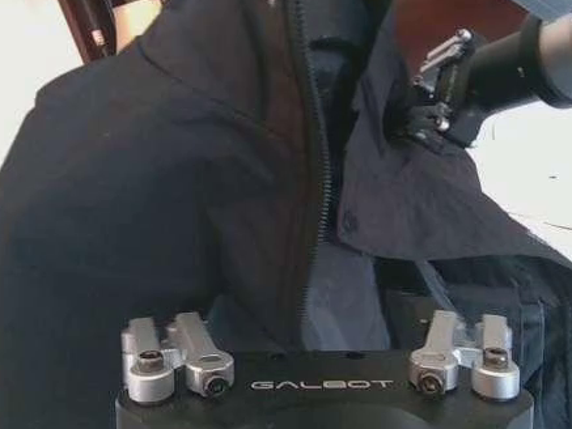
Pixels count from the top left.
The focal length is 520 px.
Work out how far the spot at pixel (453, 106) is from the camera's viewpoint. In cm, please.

38.1 cm

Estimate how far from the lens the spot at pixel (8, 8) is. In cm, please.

326.1 cm

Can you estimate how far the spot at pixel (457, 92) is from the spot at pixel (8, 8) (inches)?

145.6 in

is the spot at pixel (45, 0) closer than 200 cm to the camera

nope

